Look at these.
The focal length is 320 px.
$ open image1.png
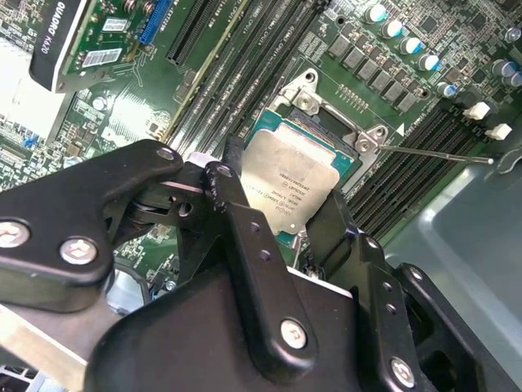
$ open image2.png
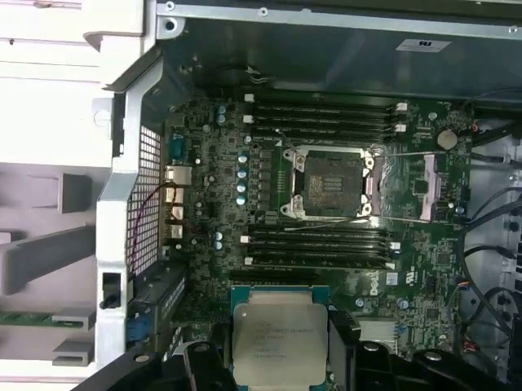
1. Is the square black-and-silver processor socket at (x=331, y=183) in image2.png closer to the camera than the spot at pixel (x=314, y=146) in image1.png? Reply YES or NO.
NO.
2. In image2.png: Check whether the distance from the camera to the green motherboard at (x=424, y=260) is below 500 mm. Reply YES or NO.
YES.
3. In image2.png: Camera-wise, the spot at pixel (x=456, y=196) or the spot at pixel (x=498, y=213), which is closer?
The spot at pixel (x=498, y=213).
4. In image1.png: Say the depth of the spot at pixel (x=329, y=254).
About 129 mm.
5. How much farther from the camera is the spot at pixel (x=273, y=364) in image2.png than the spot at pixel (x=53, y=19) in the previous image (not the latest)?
31 mm.
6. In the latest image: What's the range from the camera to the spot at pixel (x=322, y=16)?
About 174 mm.
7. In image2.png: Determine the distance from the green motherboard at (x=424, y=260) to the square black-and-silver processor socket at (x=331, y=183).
About 129 mm.
